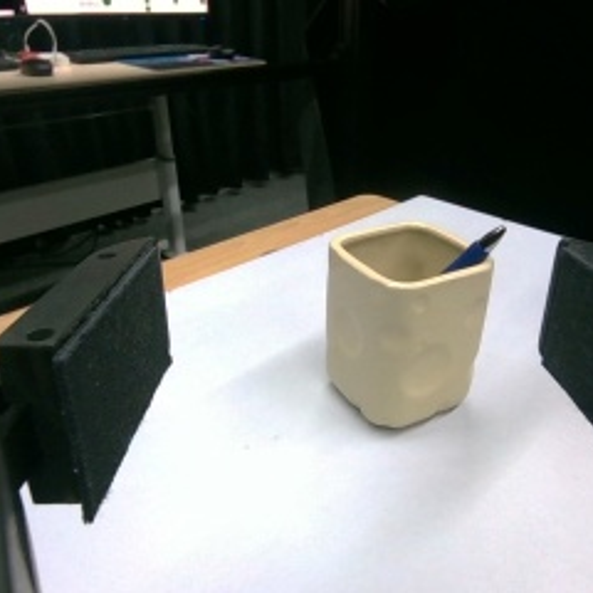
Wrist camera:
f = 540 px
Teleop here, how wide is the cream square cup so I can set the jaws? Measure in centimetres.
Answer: 9.6 cm
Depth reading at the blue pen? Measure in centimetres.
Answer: 31.8 cm
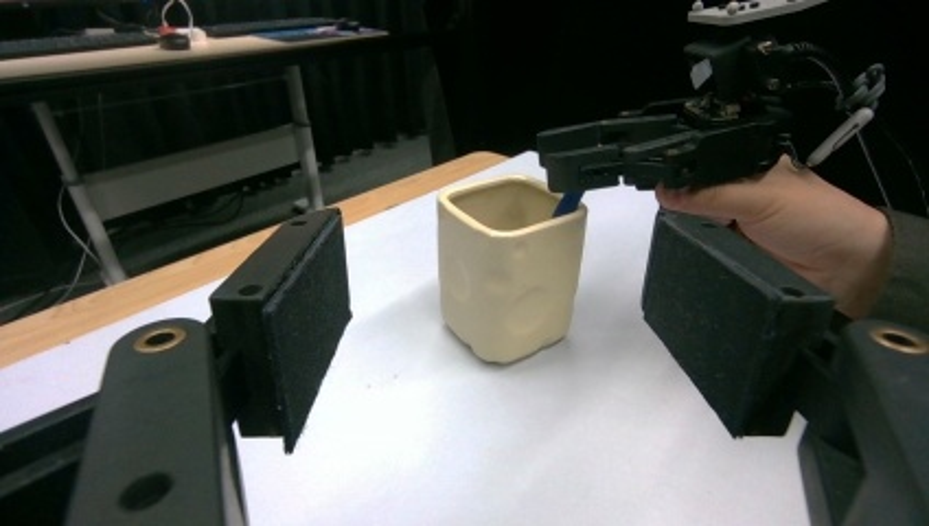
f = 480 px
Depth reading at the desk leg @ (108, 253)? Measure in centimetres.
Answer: 145.5 cm
